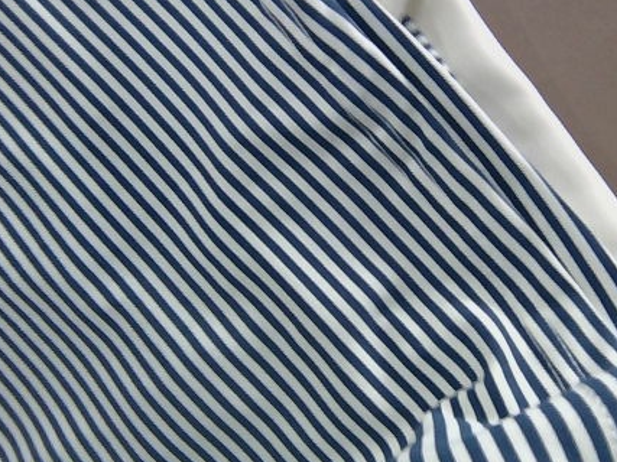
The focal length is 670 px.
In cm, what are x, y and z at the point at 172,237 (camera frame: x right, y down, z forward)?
(-4.8, 0.2, 24.2)

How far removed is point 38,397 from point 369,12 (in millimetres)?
180

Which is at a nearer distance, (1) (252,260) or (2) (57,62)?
(1) (252,260)

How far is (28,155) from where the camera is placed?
0.832ft

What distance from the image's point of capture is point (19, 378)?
25.4cm

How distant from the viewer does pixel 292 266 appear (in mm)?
225

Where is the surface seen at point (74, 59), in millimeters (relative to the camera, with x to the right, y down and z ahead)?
(-84, -62, 253)

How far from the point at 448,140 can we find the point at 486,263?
0.041 m

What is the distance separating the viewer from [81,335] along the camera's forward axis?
246 millimetres

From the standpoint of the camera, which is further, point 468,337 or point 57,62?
point 57,62

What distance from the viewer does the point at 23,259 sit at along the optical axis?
0.819 feet

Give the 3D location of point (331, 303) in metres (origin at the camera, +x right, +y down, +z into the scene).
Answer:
(0.008, 0.024, 0.220)

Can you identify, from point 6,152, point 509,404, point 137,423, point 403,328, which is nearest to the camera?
point 509,404

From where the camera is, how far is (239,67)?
0.776 feet

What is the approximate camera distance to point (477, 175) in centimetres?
21.2

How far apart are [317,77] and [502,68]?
61 millimetres

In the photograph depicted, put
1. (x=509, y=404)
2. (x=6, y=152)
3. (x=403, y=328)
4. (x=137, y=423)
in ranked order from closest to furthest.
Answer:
(x=509, y=404), (x=403, y=328), (x=137, y=423), (x=6, y=152)

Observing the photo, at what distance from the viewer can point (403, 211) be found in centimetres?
22.0

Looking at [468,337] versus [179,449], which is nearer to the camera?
[468,337]

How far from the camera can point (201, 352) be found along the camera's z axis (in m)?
0.231

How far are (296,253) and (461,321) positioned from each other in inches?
2.34

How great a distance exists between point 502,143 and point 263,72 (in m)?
0.084

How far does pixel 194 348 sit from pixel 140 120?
0.083 metres
